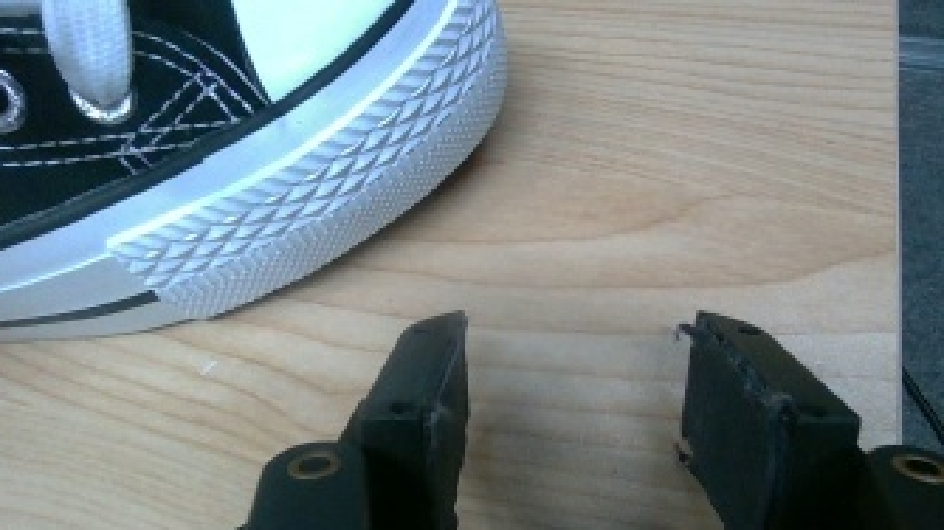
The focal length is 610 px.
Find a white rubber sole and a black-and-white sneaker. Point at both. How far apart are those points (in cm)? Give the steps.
White rubber sole: at (243, 224), depth ~ 11.2 cm
Black-and-white sneaker: at (176, 148), depth ~ 10.5 cm
Offset across the image ~ 1.5 cm
Depth offset = 11.2 - 10.5 = 0.7 cm
Straight-line distance = sqrt(offset across the image**2 + depth offset**2) = sqrt(1.5**2 + 0.7**2) = 1.7 cm
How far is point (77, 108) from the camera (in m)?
0.101
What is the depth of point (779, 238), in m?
0.131
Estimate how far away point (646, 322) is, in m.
0.123
